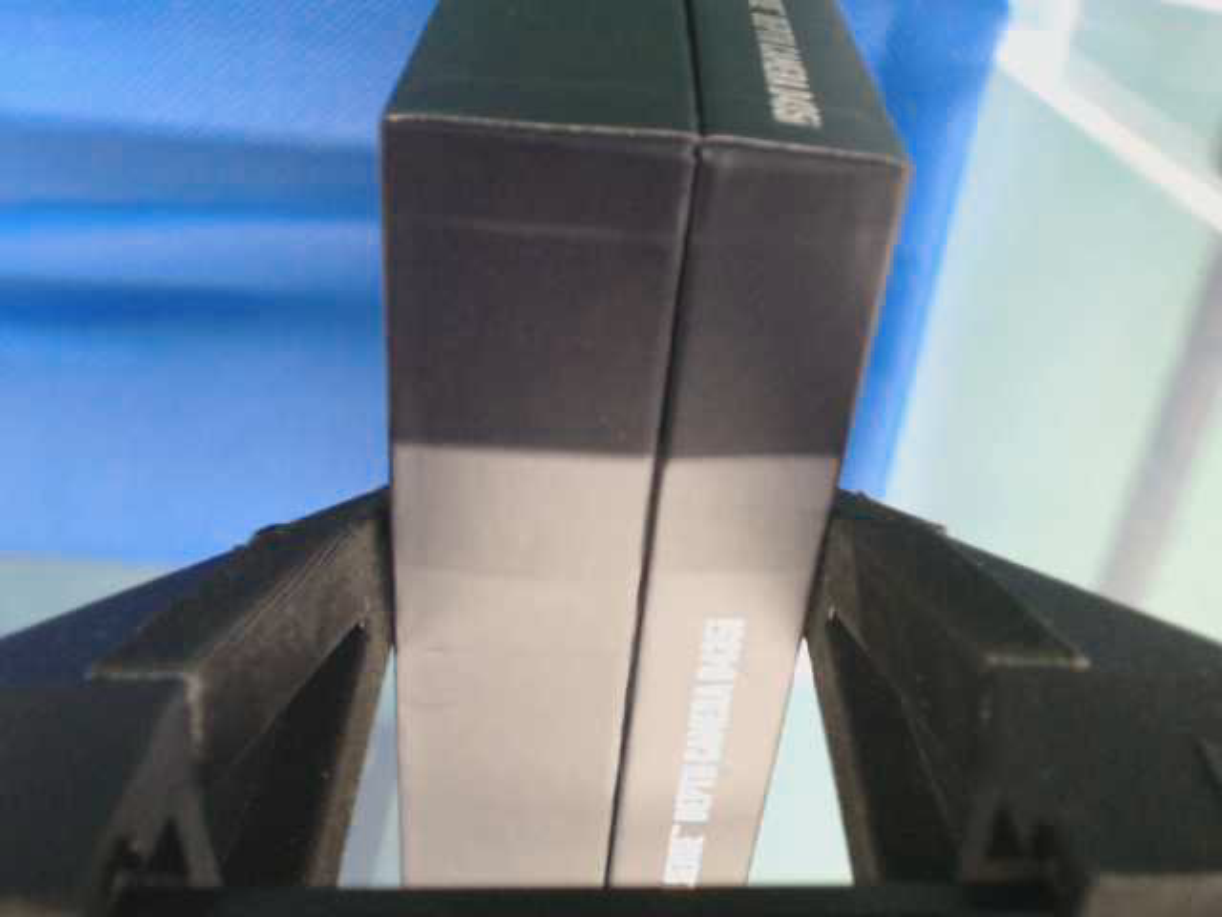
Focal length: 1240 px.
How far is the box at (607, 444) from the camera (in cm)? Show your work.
Real size: about 4.7 cm
Edge pixels: (390, 444), (844, 444)
Size in the image = 844 - 390 = 454 px
Depth = focal length * real size / size in the image = 1240 * 4.7 / 454 = 12.8 cm
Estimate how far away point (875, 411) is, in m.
0.248
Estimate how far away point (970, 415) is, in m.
0.245
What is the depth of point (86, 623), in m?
0.103
